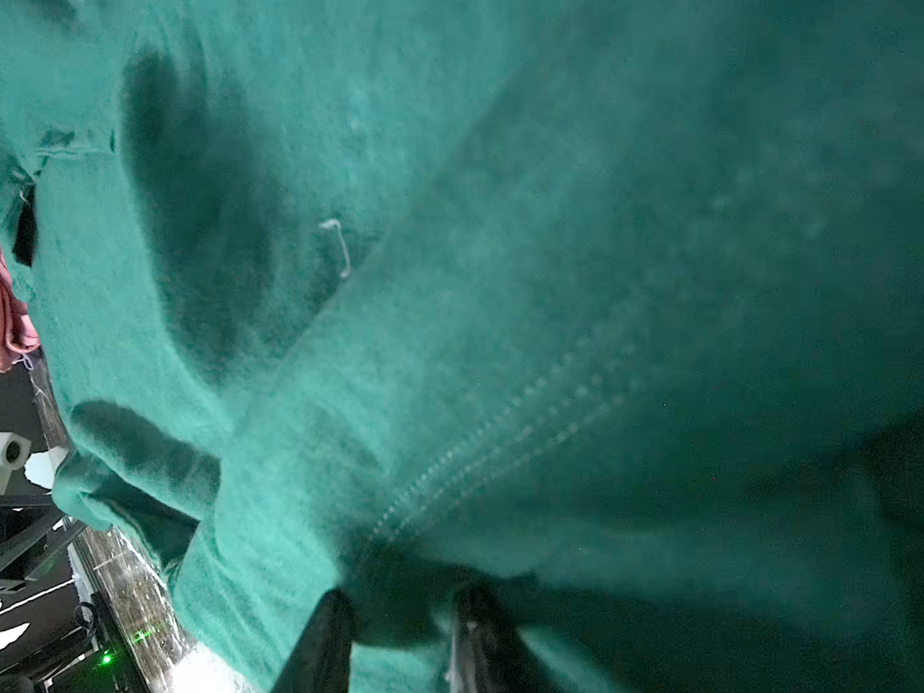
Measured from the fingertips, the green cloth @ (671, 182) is 0.088 m away.
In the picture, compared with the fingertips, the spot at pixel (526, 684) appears lower.
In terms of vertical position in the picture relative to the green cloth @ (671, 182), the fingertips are further down.
